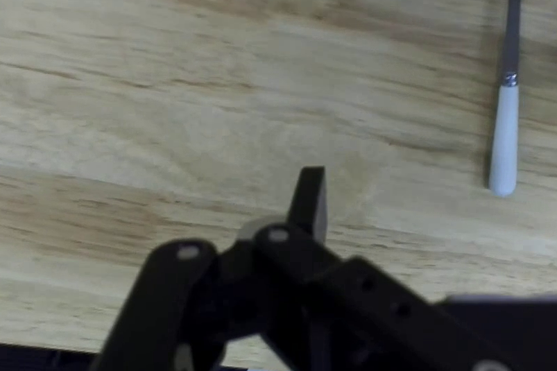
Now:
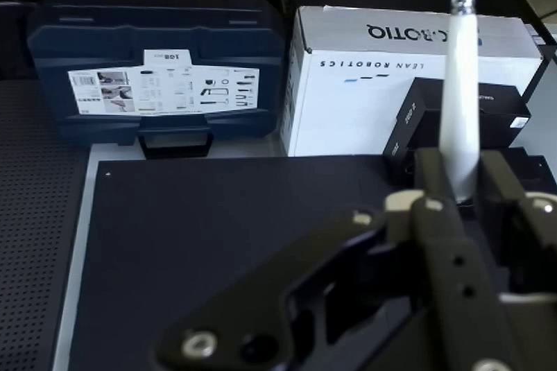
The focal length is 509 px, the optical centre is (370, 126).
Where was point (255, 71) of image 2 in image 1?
out of view
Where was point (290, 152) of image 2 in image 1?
out of view
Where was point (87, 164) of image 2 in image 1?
out of view
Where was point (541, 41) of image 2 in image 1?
out of view
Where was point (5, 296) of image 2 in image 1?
out of view
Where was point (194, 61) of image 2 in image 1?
out of view
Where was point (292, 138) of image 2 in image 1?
out of view
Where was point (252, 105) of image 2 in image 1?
out of view
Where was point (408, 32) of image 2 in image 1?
out of view
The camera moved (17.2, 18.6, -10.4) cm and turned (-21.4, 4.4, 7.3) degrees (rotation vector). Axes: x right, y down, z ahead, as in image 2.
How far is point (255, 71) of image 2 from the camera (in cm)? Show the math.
Match in image 1: out of view, so can't triangulate
Depth: about 87.2 cm
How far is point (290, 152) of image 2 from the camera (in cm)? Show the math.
Match in image 1: out of view, so can't triangulate
Depth: about 93.9 cm
